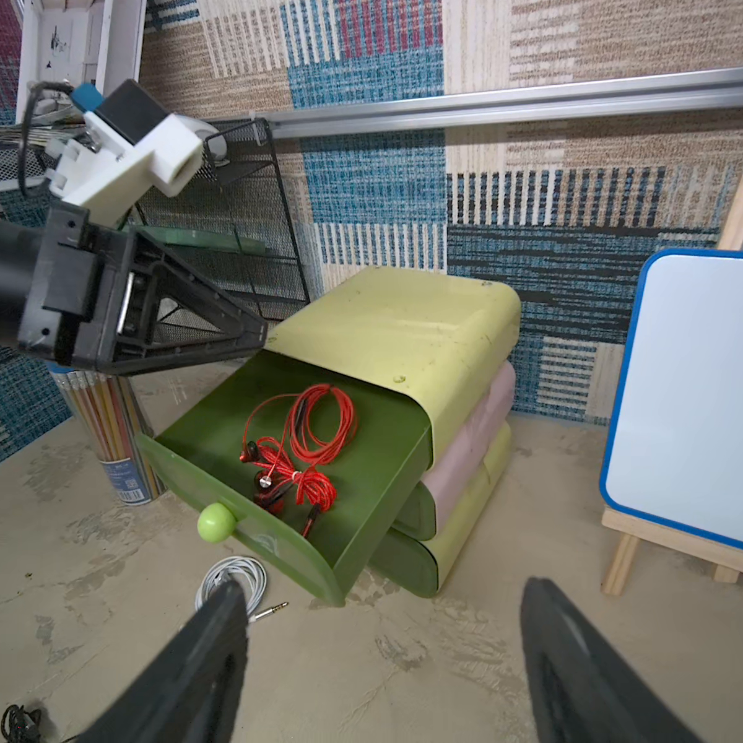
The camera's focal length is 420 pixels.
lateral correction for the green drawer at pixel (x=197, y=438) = left
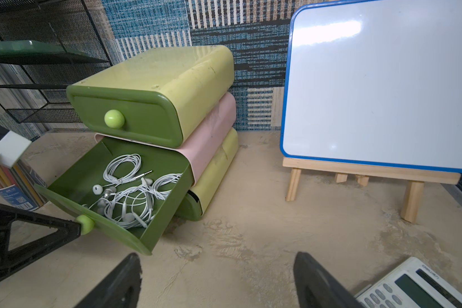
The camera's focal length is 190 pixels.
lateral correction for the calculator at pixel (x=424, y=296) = right
